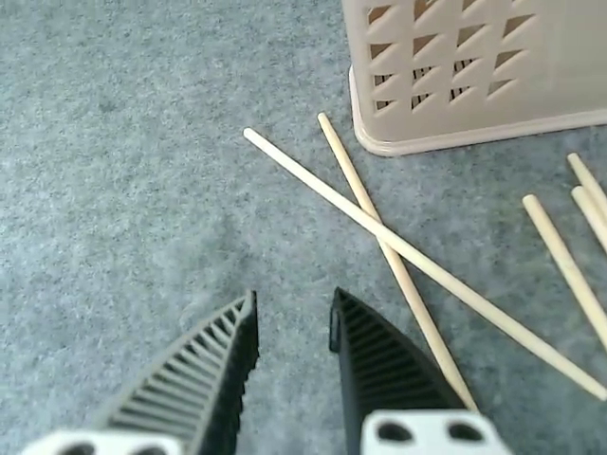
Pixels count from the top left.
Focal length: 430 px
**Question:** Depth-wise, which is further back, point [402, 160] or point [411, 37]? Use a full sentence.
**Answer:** Looking at point [402, 160] and point [411, 37], the one further back is point [402, 160].

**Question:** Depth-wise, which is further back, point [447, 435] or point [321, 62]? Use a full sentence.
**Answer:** Looking at point [447, 435] and point [321, 62], the one further back is point [321, 62].

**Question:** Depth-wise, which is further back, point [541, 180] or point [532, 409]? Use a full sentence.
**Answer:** Looking at point [541, 180] and point [532, 409], the one further back is point [541, 180].

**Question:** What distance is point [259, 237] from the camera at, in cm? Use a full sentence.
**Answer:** Along the camera's viewing axis, point [259, 237] is 20.5 cm out.

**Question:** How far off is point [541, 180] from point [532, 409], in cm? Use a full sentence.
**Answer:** distance from point [532, 409] to point [541, 180] is roughly 9.3 cm

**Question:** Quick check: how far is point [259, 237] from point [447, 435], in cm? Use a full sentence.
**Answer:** The distance of point [259, 237] from point [447, 435] is about 14.5 cm.

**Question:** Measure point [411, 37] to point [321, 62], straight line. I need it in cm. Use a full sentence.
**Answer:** The estimated distance from point [321, 62] to point [411, 37] is 10.2 cm.

